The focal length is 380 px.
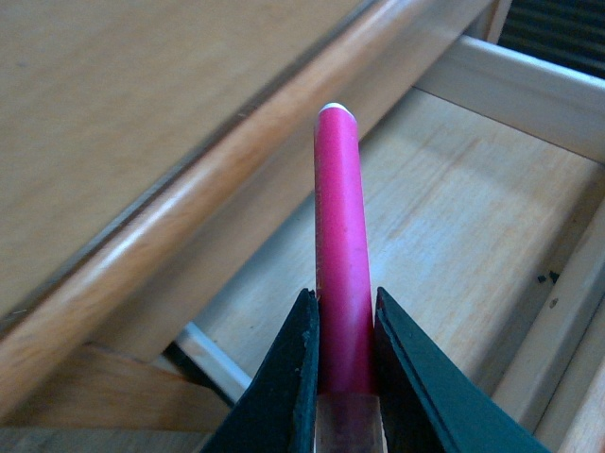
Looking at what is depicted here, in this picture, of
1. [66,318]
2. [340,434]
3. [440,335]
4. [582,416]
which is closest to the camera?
[340,434]

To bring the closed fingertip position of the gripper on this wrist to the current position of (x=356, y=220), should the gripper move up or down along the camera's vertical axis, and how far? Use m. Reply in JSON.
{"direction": "up", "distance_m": 0.025}

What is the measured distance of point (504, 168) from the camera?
348 millimetres

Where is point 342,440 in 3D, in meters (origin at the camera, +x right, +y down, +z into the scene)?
(0.009, 0.044, 0.080)

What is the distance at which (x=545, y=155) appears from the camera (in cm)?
34.9

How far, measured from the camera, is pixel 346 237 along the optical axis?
0.103 m

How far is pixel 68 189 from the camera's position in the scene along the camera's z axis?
0.447ft

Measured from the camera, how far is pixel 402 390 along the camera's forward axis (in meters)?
0.071

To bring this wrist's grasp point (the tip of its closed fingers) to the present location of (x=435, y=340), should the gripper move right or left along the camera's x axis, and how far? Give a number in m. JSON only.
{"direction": "right", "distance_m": 0.091}

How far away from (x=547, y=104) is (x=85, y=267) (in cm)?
37.8

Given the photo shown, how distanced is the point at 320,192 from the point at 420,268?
0.724 feet

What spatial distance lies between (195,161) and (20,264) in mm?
67

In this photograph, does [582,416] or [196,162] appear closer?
[196,162]

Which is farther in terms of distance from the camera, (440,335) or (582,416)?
(440,335)

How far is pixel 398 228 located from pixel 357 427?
26.8 cm

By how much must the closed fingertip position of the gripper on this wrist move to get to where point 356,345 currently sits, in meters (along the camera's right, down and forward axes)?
(0.004, 0.005, -0.015)

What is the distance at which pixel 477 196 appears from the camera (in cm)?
33.8

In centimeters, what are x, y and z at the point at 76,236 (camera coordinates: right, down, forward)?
(-7.6, 0.1, 12.6)

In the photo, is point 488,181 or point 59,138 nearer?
point 59,138

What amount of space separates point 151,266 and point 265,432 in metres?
0.083

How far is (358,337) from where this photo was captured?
0.088 meters

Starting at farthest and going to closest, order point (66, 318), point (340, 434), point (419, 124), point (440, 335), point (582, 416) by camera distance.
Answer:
point (419, 124)
point (440, 335)
point (582, 416)
point (66, 318)
point (340, 434)

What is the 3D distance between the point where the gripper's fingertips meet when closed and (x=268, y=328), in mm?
195

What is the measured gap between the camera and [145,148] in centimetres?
14.2

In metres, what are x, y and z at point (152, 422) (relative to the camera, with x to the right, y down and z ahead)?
(-0.087, 0.111, 0.218)

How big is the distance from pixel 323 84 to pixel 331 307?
0.101 metres

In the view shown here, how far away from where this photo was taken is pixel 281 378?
70 mm
